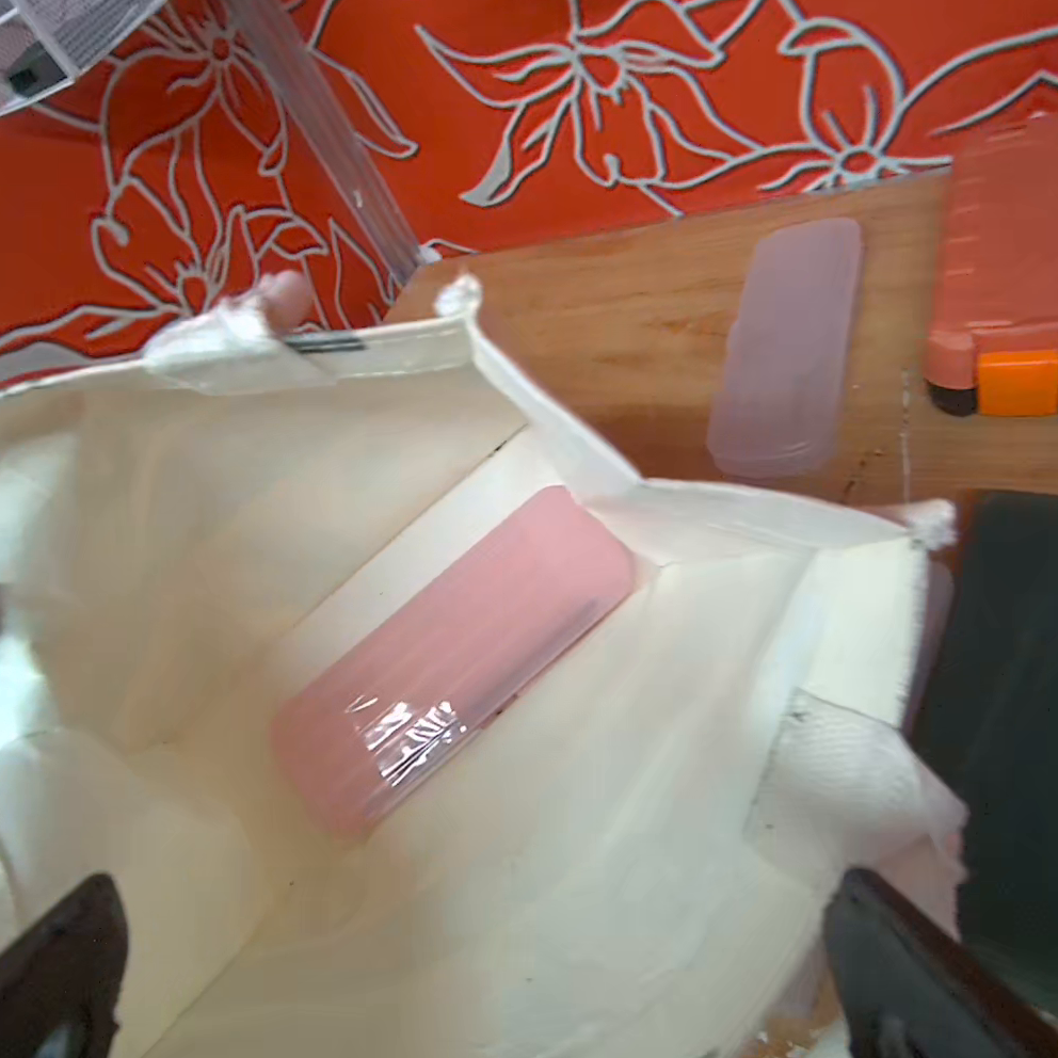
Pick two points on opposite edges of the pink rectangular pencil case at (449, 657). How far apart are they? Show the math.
True size ≈ 7.2 cm
Endpoints: (403, 605), (498, 712)
Size in pixels = √((498 - 403)² + (712 - 605)²) = 143 px
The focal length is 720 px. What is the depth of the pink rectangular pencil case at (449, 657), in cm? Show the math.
Depth = focal length · true size / size in pixels = 720 · 7.2 / 143 = 36.3 cm
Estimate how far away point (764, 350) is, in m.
0.510
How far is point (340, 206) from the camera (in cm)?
83.3
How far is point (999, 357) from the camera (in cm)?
36.5
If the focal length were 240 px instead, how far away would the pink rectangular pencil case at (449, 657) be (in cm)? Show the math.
Depth = focal length · true size / size in pixels = 240 · 7.2 / 143 = 12.1 cm
